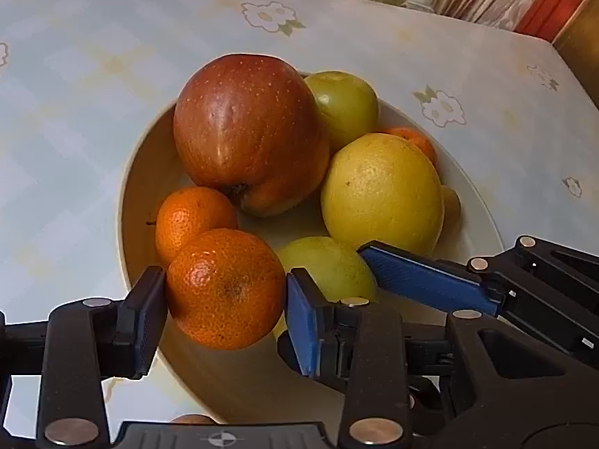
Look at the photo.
**If the robot finishes with the tangerine at column 227, row 288 and moves on to the yellow lemon, is its sideways motion in the image to the right or left?**
Right.

**Relative to the cream plate at column 141, row 174, is steering to the left a move toward or away from it?**
Toward.

**Seen from the camera, does reaching the yellow lemon from its right put the hand between the red apple and the yellow lemon?**
No.

**After spinning the image a half circle, would the cream plate at column 141, row 174 lie left or right of centre?**
Right.

**Cutting a taut straight cable from the camera to each object, which object, the yellow lemon or the tangerine at column 227, row 288, gets the shorter cable?**
The tangerine.

